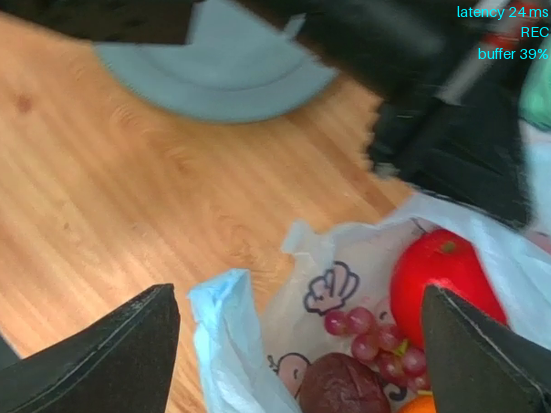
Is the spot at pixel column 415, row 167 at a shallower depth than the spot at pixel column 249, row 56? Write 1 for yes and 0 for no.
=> 1
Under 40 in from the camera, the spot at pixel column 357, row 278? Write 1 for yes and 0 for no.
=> 1
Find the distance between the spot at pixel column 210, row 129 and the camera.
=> about 17.9 in
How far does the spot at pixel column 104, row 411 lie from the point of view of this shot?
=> about 3.7 in
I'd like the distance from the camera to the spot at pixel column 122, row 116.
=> about 17.9 in
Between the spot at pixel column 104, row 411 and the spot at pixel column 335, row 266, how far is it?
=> about 13.0 in
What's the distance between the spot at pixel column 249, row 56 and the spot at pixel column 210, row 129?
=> about 2.5 in
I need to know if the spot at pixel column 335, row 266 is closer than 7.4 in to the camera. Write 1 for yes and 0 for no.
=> 0
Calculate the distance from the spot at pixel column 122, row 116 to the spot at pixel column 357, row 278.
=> about 8.4 in
